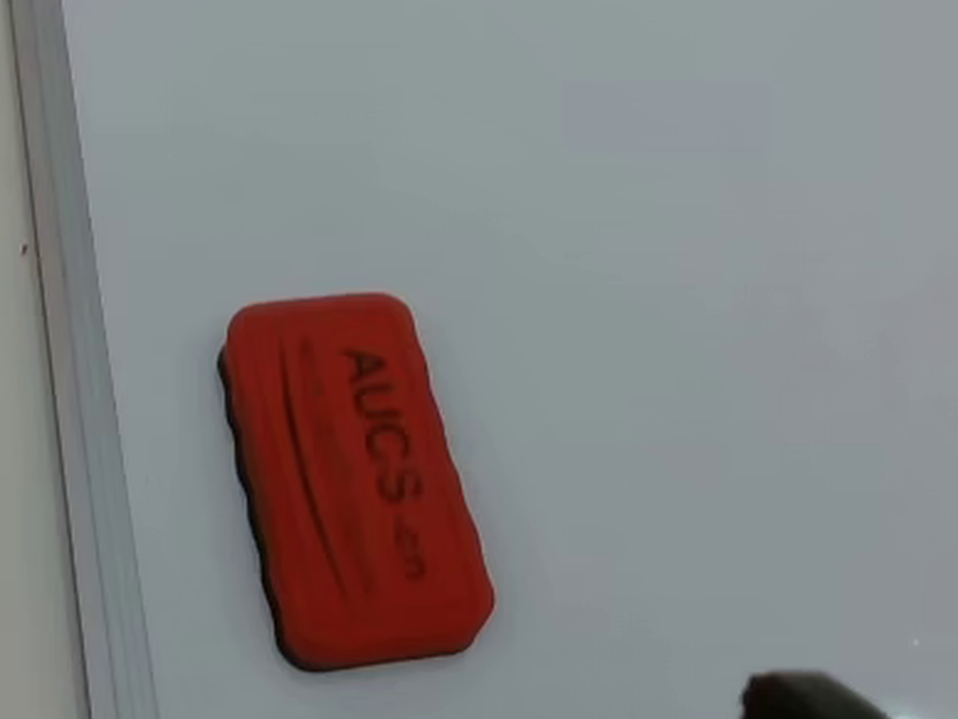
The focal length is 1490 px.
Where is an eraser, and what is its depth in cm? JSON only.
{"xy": [376, 576], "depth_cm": 38.9}
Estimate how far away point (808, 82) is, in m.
0.531
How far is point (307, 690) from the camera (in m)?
0.388
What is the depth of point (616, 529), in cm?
42.9
